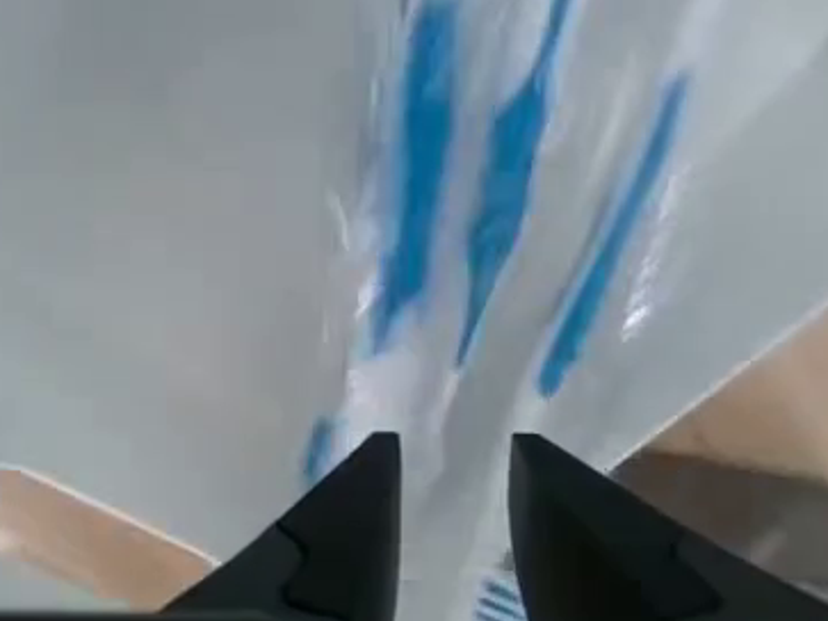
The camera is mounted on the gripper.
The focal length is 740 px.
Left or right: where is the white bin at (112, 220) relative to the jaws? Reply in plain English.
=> From the hand's current position, the white bin at (112, 220) is to the left.
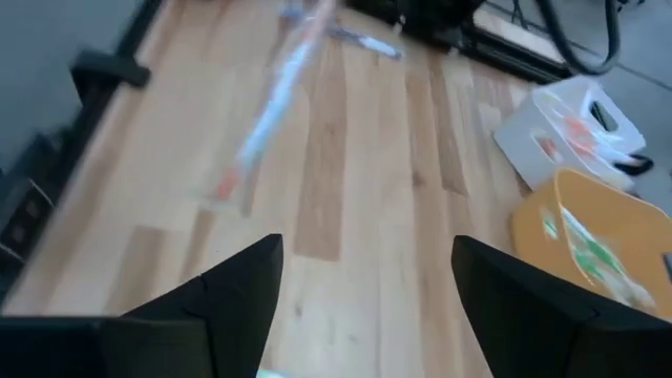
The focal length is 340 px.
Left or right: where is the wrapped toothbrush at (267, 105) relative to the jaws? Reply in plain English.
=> From the hand's current position, the wrapped toothbrush at (267, 105) is to the left.
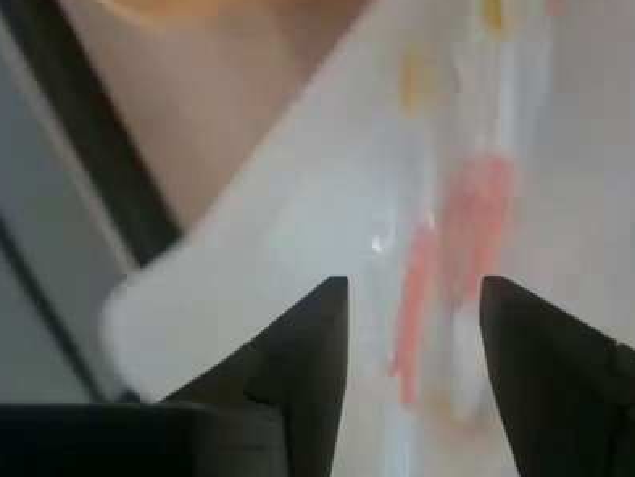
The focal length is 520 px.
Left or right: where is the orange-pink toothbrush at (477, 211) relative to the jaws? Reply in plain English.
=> From the hand's current position, the orange-pink toothbrush at (477, 211) is to the right.
